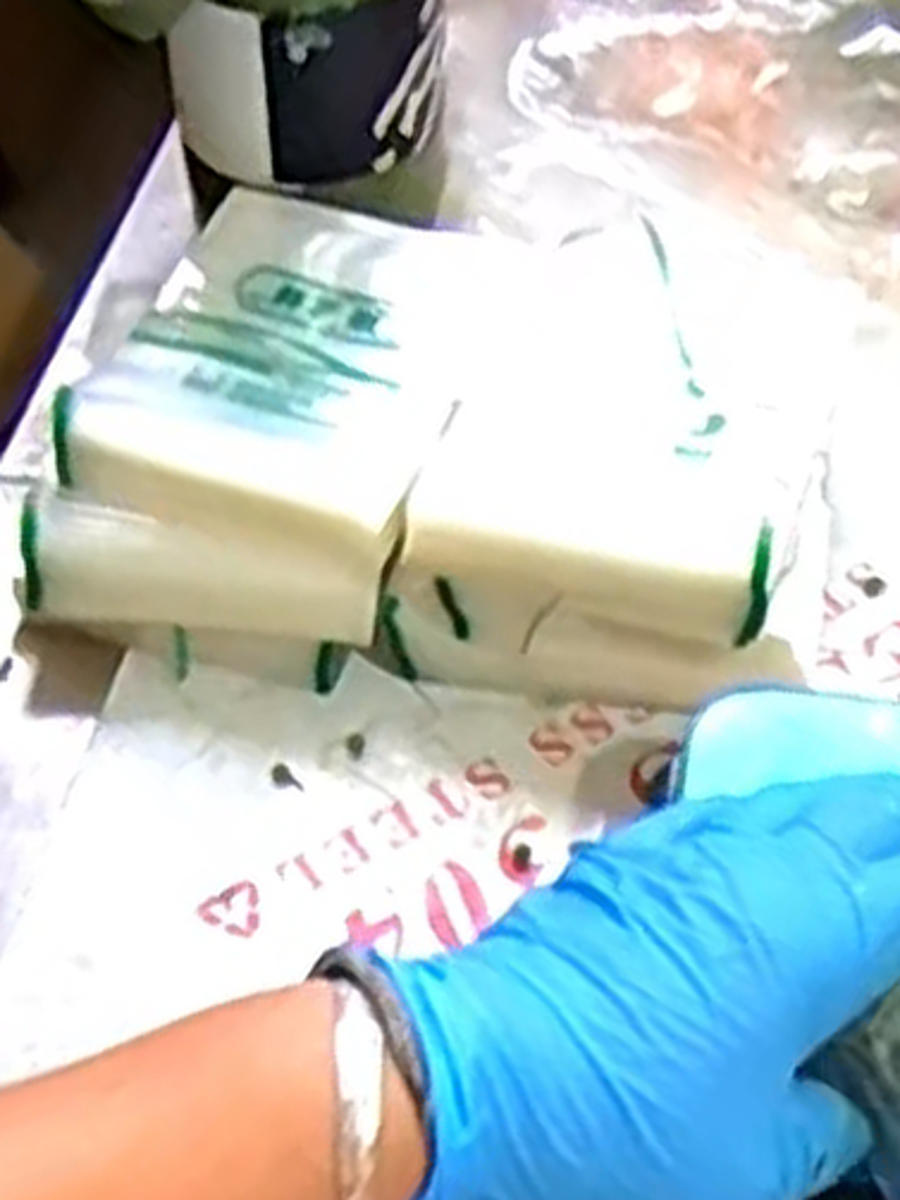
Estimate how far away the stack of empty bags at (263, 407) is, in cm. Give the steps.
Edges: (314, 203), (187, 652)
Real size ≈ 15.5 cm
Size in the image = sqrt((314 - 187)^2 + (652 - 203)^2) = 467 px
Focal length ≈ 1810 px
Distance = focal length * real size / size in the image = 1810 * 15.5 / 467 = 60.1 cm
